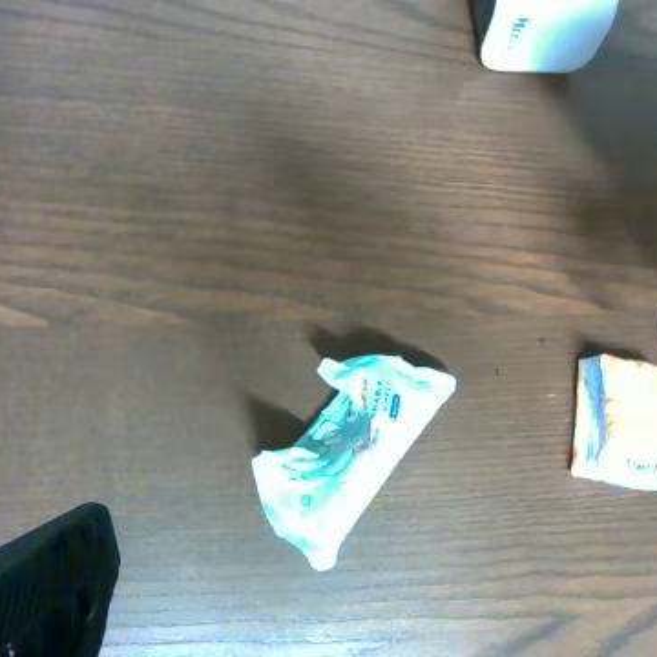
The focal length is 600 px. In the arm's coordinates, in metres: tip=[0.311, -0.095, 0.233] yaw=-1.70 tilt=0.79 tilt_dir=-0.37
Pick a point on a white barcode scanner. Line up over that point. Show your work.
White barcode scanner: pixel (539, 35)
Going straight down, the gripper lands at: (293, 520)
Gap right in the image ≈ 0.145 m
Gap up in the image ≈ 0.317 m
Image right, in the arm's axes = (cos(yaw), sin(yaw)) = (cos(-1.70), sin(-1.70)) = (-0.129, -0.992)
Image up, in the arm's axes = (-sin(yaw), cos(yaw)) = (0.992, -0.129)
Move = gap right × image right + gap up × image up = 0.145 × (-0.129, -0.992) + 0.317 × (0.992, -0.129) = (0.296, -0.185) m
Goal = tip + move = (0.311, -0.095) + (0.296, -0.185) = (0.607, -0.280) m
Length of the move = √(0.296² + (-0.185)²) = 0.349 m
Lined up before moving (within 0.02 m)? 0.349 ≥ 0.02, so no
